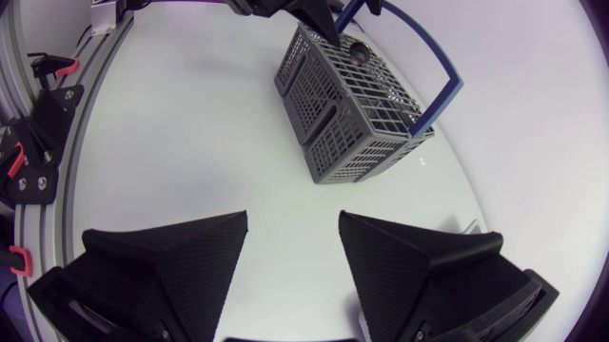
The spot at (463,96) or the basket @ (357,109): which one is nearer the camera? The basket @ (357,109).
Figure out whether the spot at (128,198) or the spot at (347,180) is nearer the camera. The spot at (128,198).
Length of the straight line joining the basket @ (357,109) and the spot at (441,229) in inches? A rough figure will do. 13 inches.
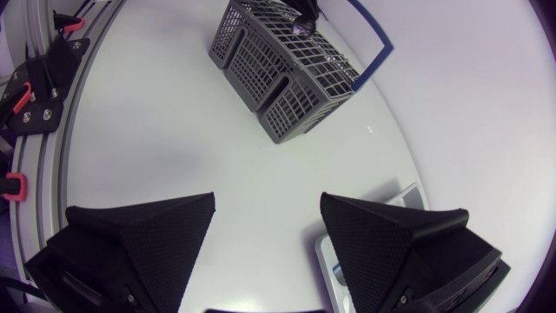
The spot at (205,109) or the spot at (346,22): which one is nearer the camera? The spot at (205,109).
Figure out whether the spot at (241,118) or the spot at (265,225) is nearer the camera. The spot at (265,225).
Length of the straight line joining the spot at (284,286) and the spot at (241,118) in inches? A rough figure will do. 9 inches.
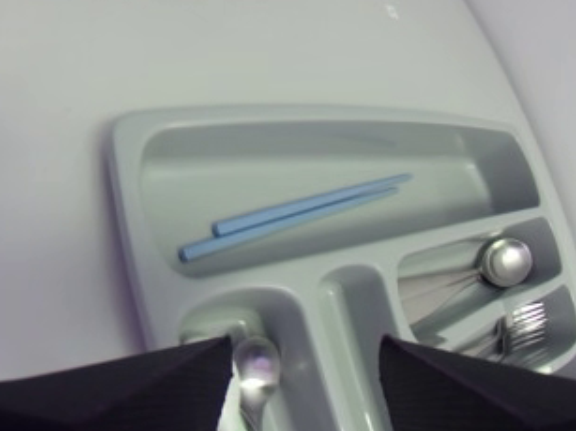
The fork @ (526,325) or the organizer @ (151,143): which one is nearer the camera? The organizer.
Figure out whether the spoon @ (259,370) or the spot at (531,321) is nearer the camera. The spoon @ (259,370).
Length of the straight line joining the spoon @ (259,370) and the fork @ (526,325) in inches? A rough figure will do. 10 inches.
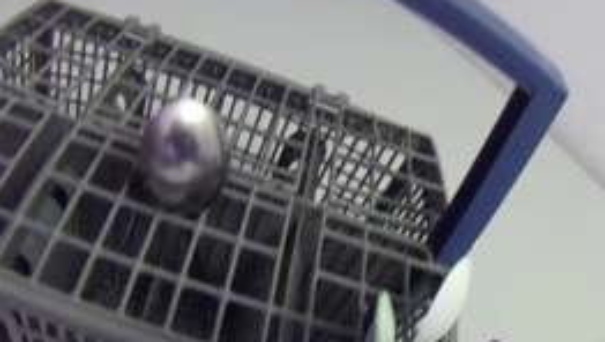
The metal spoon @ (183,151) or the spot at (405,40): which one is nearer the camera? The metal spoon @ (183,151).
Figure out whether the spot at (384,264) or the spot at (42,1) is nearer the camera. The spot at (384,264).
Length of the straight line joining the spot at (585,211) and the metal spoon @ (183,151) in inches? A rough figure will do. 19 inches.
